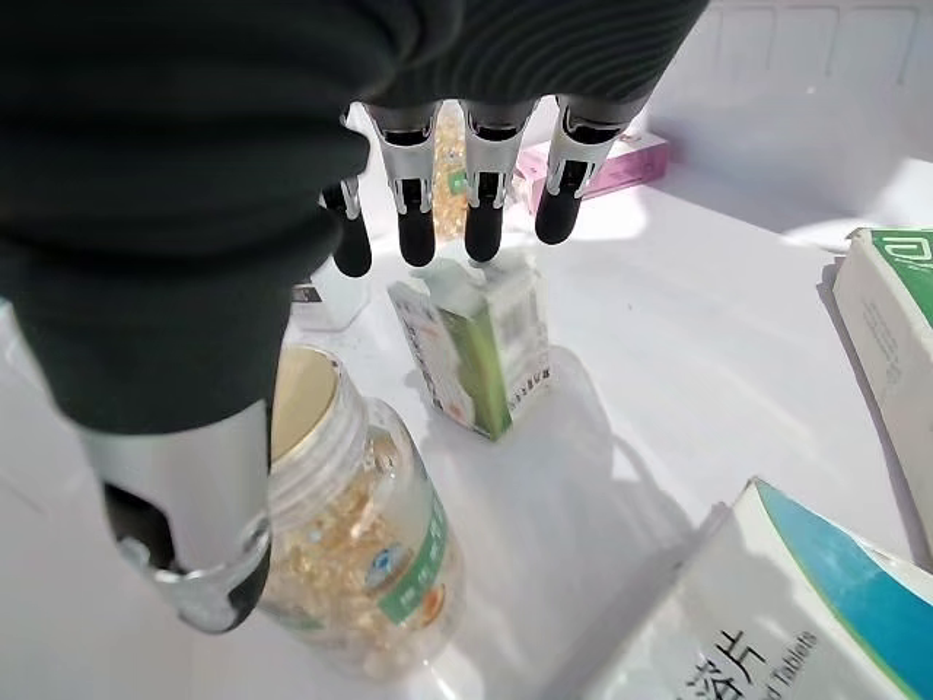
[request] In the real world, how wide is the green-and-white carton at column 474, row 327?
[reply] Looks like 5.7 cm.
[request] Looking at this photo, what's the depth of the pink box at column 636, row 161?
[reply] The pink box at column 636, row 161 sits about 33.9 cm away.
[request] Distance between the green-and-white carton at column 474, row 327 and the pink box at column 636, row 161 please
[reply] My estimate is 26.4 cm.
